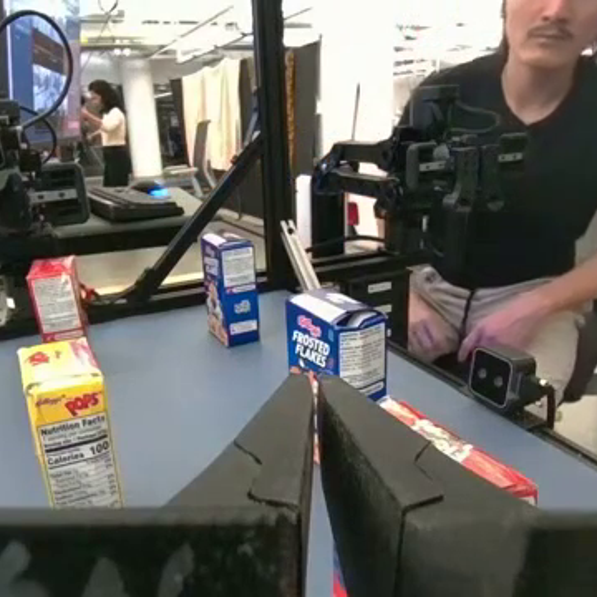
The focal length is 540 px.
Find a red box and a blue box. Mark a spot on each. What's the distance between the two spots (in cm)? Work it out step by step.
Red box: at (52, 274), depth: about 52.5 cm
Blue box: at (335, 329), depth: about 35.1 cm
Difference across the image: about 25.8 cm
Depth difference = 52.5 - 35.1 = 17.4 cm
Distance = sqrt(difference across the image^2 + depth difference^2) = sqrt(25.8^2 + 17.4^2) = 31.1 cm
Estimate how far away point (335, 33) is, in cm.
413.7
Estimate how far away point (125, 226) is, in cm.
112.9
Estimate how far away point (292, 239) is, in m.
0.80
